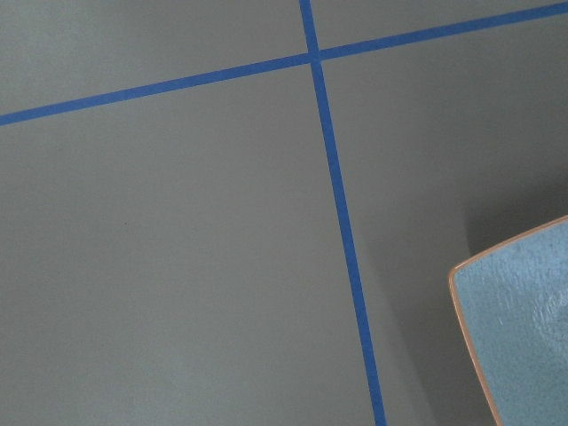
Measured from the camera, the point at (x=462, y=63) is 0.38 meters away.
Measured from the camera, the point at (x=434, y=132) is 0.38 meters away.
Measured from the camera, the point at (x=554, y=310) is 0.35 meters away.
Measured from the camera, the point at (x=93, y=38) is 0.40 meters away.
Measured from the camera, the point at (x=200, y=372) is 0.40 meters away.
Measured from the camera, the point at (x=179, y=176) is 0.40 meters away.
